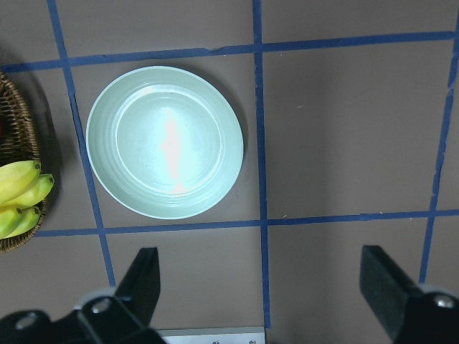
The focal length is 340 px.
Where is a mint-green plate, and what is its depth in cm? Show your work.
Location: (165, 136)
Edges: (87, 142), (242, 142)
Apparent size = 242 − 87 = 155 px
True size ≈ 19.6 cm
Depth = focal length × true size / apparent size = 340 × 19.6 / 155 = 43.0 cm
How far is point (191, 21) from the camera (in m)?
0.39
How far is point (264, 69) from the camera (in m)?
0.41
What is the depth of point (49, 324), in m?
0.10
